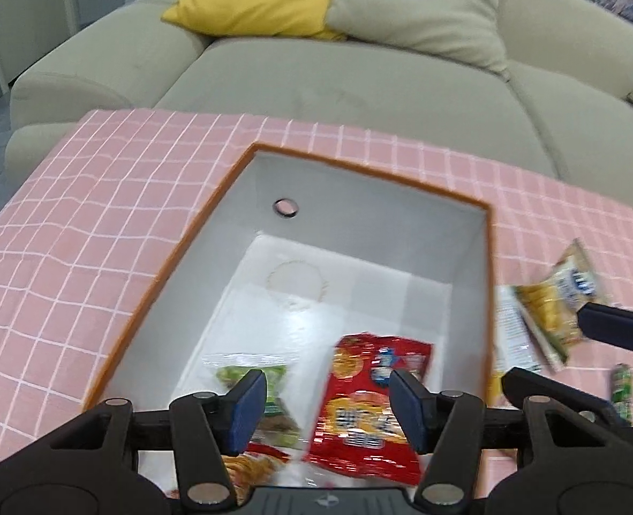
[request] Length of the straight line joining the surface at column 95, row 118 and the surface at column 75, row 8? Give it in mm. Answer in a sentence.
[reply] The straight-line distance between the surface at column 95, row 118 and the surface at column 75, row 8 is 2331 mm.
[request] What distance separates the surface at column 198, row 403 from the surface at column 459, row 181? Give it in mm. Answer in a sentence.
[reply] The distance from the surface at column 198, row 403 to the surface at column 459, row 181 is 486 mm.
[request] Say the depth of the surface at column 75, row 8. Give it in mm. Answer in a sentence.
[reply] The surface at column 75, row 8 appears at a camera distance of 1906 mm.
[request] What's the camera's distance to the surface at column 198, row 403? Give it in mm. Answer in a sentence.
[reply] The estimated depth of the surface at column 198, row 403 from the camera is 95 mm.
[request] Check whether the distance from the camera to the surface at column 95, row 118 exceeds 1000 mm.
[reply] no
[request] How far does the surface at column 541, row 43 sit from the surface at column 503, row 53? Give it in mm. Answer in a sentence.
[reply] Between the surface at column 503, row 53 and the surface at column 541, row 43, the distance is 281 mm.
